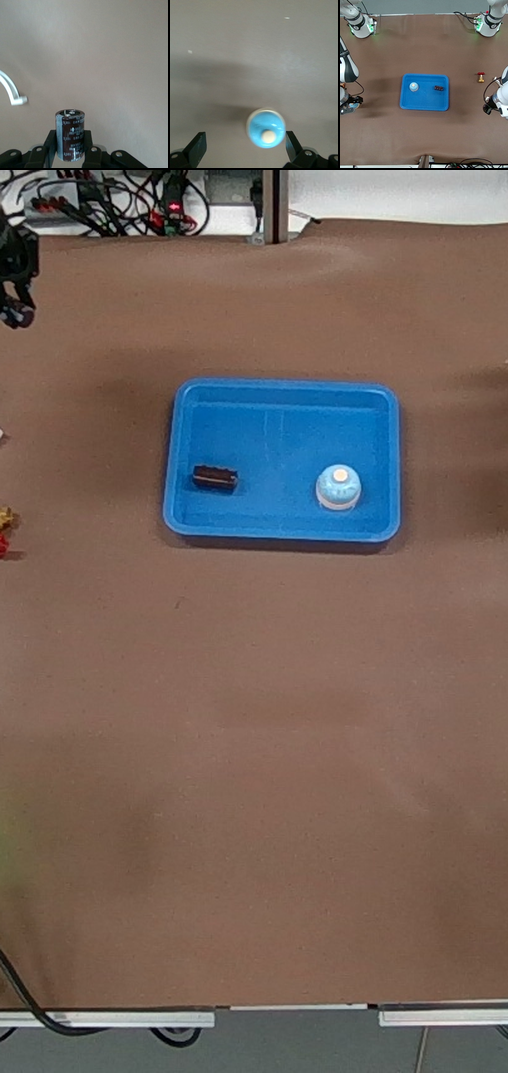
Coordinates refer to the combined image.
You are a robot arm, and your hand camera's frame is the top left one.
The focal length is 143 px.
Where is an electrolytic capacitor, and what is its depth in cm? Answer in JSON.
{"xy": [69, 135], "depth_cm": 13.6}
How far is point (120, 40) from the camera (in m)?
0.300
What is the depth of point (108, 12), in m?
0.291
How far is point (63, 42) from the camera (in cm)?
29.9
